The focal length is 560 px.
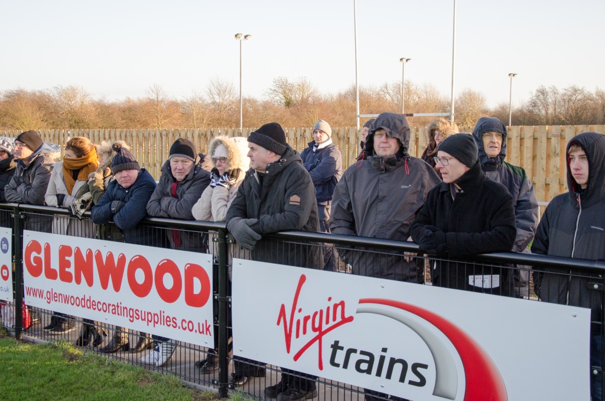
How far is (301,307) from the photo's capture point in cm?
387

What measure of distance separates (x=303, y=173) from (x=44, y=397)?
2679 mm

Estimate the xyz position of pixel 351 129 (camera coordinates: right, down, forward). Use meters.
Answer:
(1.24, -1.81, 14.30)

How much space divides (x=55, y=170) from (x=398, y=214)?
4152mm

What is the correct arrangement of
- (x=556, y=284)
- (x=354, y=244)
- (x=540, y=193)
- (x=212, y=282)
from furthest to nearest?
(x=540, y=193)
(x=212, y=282)
(x=354, y=244)
(x=556, y=284)

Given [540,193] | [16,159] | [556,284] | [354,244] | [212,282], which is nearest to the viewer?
[556,284]

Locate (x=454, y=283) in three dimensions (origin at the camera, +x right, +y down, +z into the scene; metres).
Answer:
(0.90, 0.50, 3.35)

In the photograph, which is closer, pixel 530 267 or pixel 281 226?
pixel 530 267

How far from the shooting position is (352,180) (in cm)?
427

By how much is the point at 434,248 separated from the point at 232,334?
1852 mm

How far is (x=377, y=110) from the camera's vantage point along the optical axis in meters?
43.6

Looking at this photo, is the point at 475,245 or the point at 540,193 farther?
the point at 540,193

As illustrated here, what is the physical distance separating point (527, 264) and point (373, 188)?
4.32 feet

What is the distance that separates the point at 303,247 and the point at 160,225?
153 cm

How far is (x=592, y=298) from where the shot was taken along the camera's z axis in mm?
2938

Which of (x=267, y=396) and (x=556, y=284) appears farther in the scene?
(x=267, y=396)

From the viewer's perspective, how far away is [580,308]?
2826 millimetres

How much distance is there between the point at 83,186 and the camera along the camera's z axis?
236 inches

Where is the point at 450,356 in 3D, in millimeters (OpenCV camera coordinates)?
(857, 902, 3252)

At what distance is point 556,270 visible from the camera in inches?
120

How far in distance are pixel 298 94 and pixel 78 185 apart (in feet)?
114

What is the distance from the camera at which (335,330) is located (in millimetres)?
3717

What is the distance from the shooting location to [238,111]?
39.4 metres
